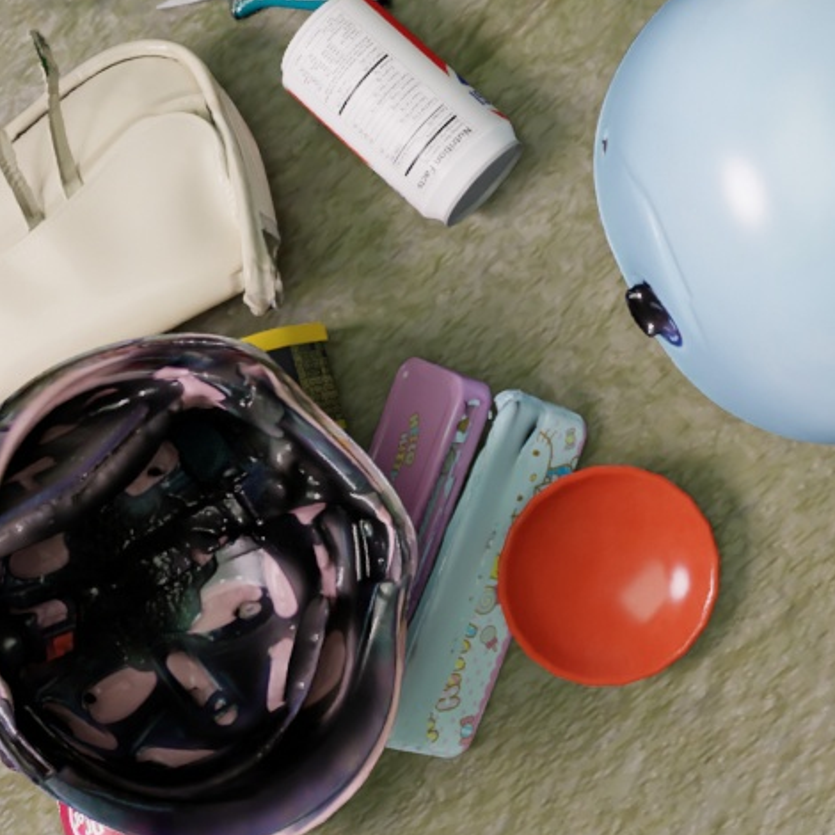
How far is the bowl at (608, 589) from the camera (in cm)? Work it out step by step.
Edge pixels: (497, 569), (720, 569)
Physical size ≈ 12.3 cm
Apparent size = 720 - 497 = 223 px
Focal length ≈ 1630 px
Distance = focal length · physical size / apparent size = 1630 · 12.3 / 223 = 89.9 cm
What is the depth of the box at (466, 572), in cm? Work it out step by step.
Edge pixels: (546, 401), (413, 753)
Physical size ≈ 21.6 cm
Apparent size = √((546 - 413)² + (753 - 401)²) = 376 px
Distance = focal length · physical size / apparent size = 1630 · 21.6 / 376 = 93.6 cm
